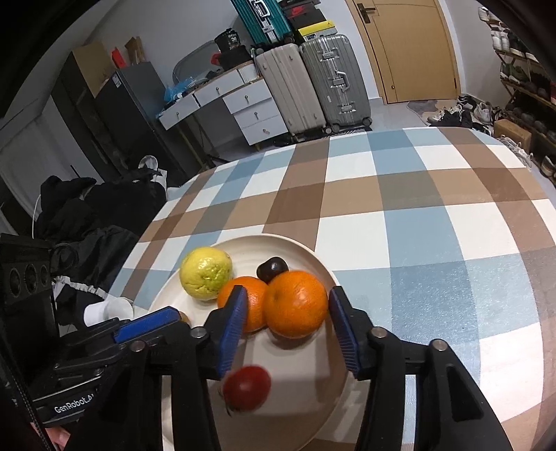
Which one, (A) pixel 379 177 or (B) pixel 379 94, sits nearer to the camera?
(A) pixel 379 177

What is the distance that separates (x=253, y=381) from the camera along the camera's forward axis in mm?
120

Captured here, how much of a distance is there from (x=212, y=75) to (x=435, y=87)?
2.609 m

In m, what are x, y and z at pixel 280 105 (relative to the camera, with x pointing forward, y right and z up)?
(1.550, -0.057, 1.139)

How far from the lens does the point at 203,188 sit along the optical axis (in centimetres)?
41.8

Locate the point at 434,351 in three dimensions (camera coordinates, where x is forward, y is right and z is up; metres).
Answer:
(0.061, 0.058, -0.044)

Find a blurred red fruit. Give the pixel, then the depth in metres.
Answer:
(247, 388), 0.115 metres

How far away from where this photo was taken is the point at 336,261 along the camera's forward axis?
18.3 cm

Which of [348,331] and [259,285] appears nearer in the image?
[348,331]

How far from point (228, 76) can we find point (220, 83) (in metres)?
0.096

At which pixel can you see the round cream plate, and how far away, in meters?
(323, 274), 0.150 meters

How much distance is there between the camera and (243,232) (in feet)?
0.844

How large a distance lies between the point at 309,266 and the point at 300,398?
0.328 ft

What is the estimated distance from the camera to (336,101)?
148.3cm

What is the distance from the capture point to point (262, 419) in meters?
0.108

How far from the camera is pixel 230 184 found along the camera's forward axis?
373 mm

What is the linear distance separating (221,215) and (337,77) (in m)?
1.678

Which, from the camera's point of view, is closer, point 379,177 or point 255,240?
point 255,240

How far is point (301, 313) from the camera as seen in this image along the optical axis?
11.7 centimetres
